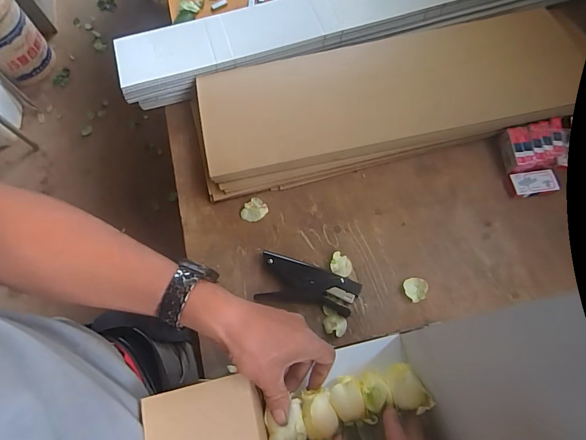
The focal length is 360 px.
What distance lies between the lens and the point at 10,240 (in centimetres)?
27.6

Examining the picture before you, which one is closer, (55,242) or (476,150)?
(55,242)

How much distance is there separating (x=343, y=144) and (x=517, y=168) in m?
0.281

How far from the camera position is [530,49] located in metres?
0.639

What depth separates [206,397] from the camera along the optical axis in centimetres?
32.8

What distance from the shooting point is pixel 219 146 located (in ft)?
1.924

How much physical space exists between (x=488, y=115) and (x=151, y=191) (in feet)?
4.132

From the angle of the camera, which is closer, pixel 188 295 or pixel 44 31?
pixel 188 295

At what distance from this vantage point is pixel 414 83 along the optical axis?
0.605 metres

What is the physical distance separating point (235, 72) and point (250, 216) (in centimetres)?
26.3

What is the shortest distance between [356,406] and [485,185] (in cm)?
42.0

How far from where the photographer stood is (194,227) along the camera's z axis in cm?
60.1

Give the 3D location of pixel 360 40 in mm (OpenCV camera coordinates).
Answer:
(125, -333, 676)

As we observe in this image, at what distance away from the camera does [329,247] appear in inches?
22.51

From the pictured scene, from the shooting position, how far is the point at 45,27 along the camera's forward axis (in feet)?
5.482

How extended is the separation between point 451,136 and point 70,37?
186.7 cm

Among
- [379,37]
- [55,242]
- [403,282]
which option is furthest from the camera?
[379,37]

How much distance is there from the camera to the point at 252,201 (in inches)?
23.73

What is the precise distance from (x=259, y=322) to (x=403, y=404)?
0.182m

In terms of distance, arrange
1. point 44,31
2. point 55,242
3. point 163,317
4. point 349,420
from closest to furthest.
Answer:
point 55,242 < point 163,317 < point 349,420 < point 44,31

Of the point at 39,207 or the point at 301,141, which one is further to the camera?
the point at 301,141

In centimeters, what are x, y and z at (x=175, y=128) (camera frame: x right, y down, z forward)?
(-21.6, -16.8, 67.0)

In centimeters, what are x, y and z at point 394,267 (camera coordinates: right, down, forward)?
(15.5, 7.3, 55.9)
